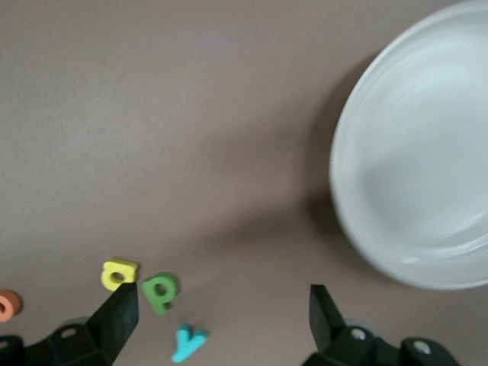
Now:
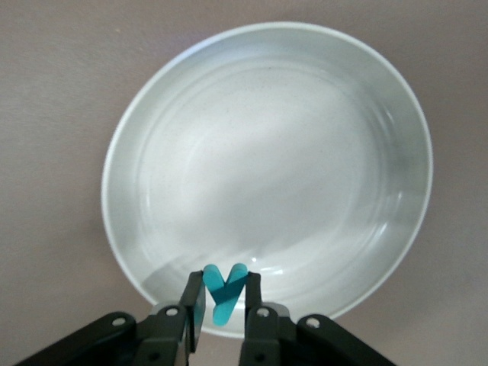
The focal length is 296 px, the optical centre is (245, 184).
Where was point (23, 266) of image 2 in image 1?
[232, 198]
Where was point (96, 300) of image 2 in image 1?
[280, 239]
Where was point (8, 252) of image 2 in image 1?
[225, 184]
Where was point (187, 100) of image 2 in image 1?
[399, 66]
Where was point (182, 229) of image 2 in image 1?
[370, 179]
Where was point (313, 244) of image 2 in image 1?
[478, 209]
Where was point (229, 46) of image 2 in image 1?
[451, 21]
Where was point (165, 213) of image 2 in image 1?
[360, 162]
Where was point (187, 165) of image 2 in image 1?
[385, 122]
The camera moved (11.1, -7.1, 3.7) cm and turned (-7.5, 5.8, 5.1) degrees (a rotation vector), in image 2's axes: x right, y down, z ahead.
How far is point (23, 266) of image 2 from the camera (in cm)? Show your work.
In image 1: (232, 198)
Lens distortion: small
With the camera's turn undone = (232, 198) rotated by (7.5, -5.8, -5.1) degrees = (201, 162)
Shift in x = 201 - 23 = 178 px
Pixels from centre = 201 - 245 = -44 px
Depth = (focal length × move right - pixels from centre × move ahead) / shift = (296 × 11.1 - (-44) × 3.7) / 178 = (3285.6 - (-162.8)) / 178 = 3448.4 / 178 = 19.4 cm
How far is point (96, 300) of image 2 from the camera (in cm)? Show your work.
In image 1: (280, 239)
Lens distortion: small
With the camera's turn undone = (280, 239) rotated by (7.5, -5.8, -5.1) degrees = (253, 197)
Shift in x = 253 - 96 = 157 px
Pixels from centre = 253 - 245 = 8 px
Depth = (focal length × move right - pixels from centre × move ahead) / shift = (296 × 11.1 - 8 × 3.7) / 157 = (3285.6 - 29.6) / 157 = 3256 / 157 = 20.7 cm
